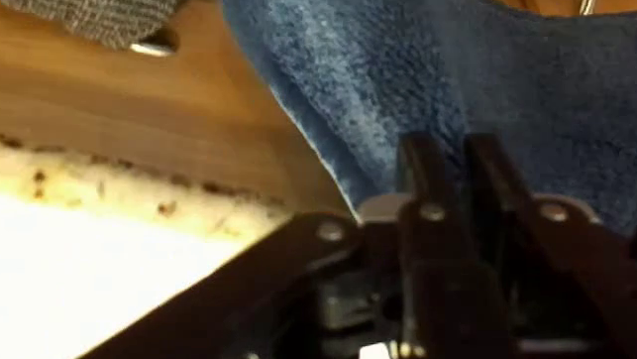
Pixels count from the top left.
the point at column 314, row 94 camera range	19.4 centimetres
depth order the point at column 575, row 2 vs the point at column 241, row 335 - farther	the point at column 575, row 2
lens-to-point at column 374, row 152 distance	18.1 centimetres
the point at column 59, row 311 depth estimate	27.9 centimetres
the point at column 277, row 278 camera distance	10.8 centimetres
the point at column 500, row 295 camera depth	10.0 centimetres
